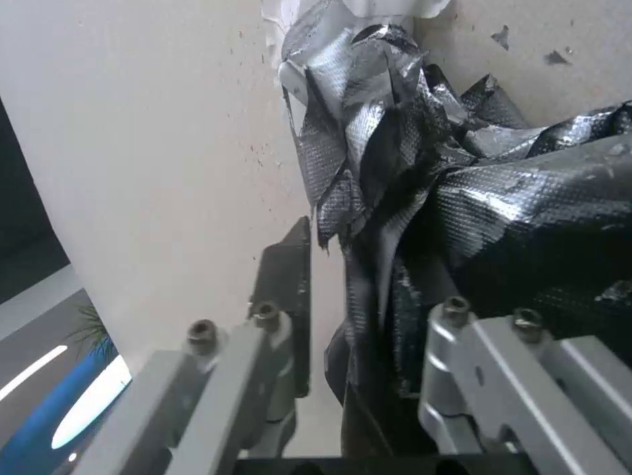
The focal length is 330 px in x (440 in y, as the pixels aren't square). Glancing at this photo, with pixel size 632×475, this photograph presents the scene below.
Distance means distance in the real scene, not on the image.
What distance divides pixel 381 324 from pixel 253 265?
18.9 cm

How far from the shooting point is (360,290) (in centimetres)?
11.2

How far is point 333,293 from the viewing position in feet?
0.729

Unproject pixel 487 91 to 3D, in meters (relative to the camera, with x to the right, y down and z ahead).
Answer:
(0.058, -0.037, 0.110)

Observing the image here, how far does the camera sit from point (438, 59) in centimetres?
12.3

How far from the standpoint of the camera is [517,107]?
0.358 ft

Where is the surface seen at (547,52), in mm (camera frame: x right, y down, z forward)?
(71, -43, 101)

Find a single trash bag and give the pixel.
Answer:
(393, 263)

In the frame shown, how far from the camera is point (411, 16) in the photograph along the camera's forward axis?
12.0 centimetres

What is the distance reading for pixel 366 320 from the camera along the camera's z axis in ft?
0.358

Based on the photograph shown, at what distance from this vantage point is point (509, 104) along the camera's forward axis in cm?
10.8

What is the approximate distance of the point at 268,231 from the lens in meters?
0.248
